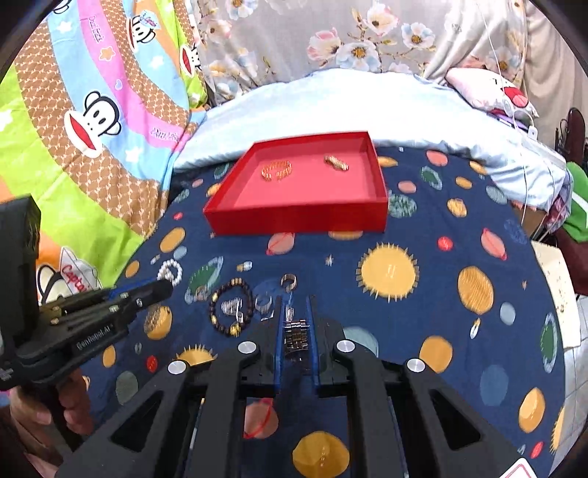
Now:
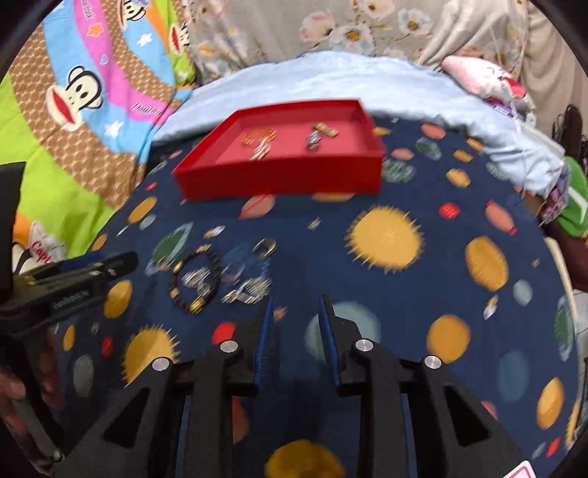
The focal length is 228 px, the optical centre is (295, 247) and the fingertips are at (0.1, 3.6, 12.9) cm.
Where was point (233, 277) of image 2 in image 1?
[264, 307]
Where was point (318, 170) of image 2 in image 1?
[331, 213]
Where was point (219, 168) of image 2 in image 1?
[245, 211]
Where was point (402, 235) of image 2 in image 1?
[402, 269]
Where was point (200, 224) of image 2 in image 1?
[231, 258]
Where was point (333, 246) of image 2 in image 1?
[346, 280]
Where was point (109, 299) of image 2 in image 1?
[151, 322]
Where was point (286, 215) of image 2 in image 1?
[304, 253]
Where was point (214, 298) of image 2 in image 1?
[249, 324]
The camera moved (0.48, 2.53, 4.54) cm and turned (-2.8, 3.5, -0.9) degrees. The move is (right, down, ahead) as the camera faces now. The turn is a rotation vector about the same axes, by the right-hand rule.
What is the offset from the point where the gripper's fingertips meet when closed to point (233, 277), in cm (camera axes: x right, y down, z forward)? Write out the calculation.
Same point in image 1: (264, 307)
Lens distortion: too large to triangulate
Depth by eye ≈ 19.3 cm
Right of the camera ≈ -5.4 cm
Down from the camera ≈ 2.6 cm
Offset = (right, down, depth) − fingertips = (-5.4, 2.6, 19.3) − (0.1, 3.6, 12.9) = (-5.5, -1.0, 6.4) cm
Would closing now pinch that exact spot? no
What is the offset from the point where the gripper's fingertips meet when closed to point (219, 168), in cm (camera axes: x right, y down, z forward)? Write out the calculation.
Same point in image 1: (245, 211)
Lens distortion: too large to triangulate
Depth by eye ≈ 22.7 cm
Right of the camera ≈ -8.2 cm
Down from the camera ≈ -8.6 cm
Offset = (right, down, depth) − fingertips = (-8.2, -8.6, 22.7) − (0.1, 3.6, 12.9) = (-8.3, -12.2, 9.8) cm
Would closing now pinch that exact spot? no
